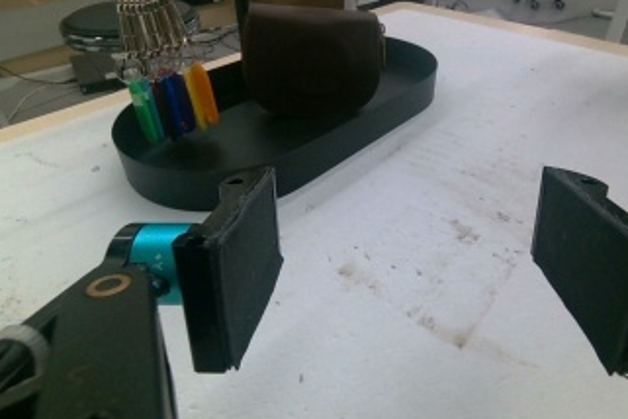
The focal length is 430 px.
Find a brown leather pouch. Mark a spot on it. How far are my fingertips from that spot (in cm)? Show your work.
Where the fingertips would meet: pixel (406, 219), depth ≈ 11.4 cm
Brown leather pouch: pixel (310, 47), depth ≈ 32.1 cm
Ahead = object depth - fingertip depth = 32.1 - 11.4 = 20.7 cm
Right of the fingertips ≈ -5.5 cm
Down from the fingertips ≈ -11.6 cm
Distance = √(ahead² + right² + down²) = √(20.7² + (-5.5)² + (-11.6)²) = 24.4 cm
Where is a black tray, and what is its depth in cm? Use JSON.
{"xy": [192, 175], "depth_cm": 24.8}
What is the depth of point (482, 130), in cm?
35.7
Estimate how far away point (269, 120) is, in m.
0.362
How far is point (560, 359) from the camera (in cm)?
18.9
